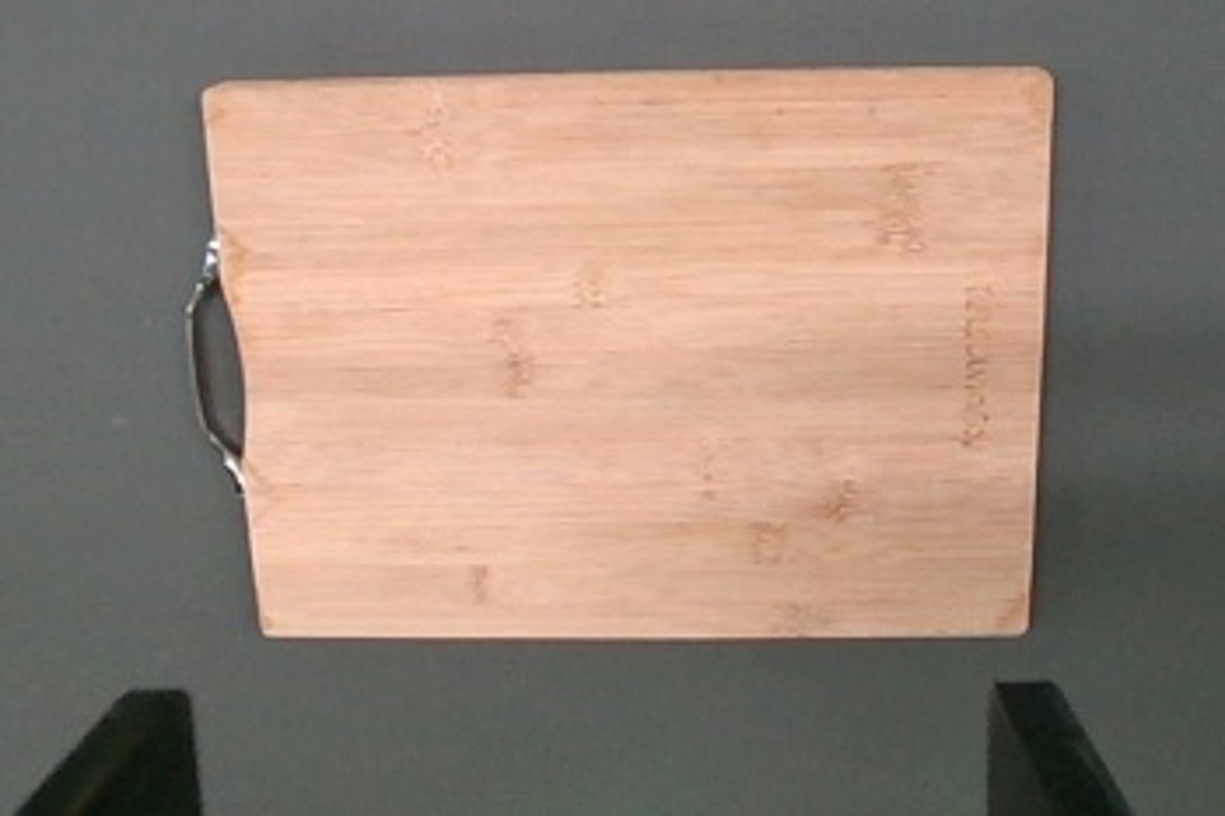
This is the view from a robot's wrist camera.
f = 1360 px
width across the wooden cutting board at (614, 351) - 325mm.
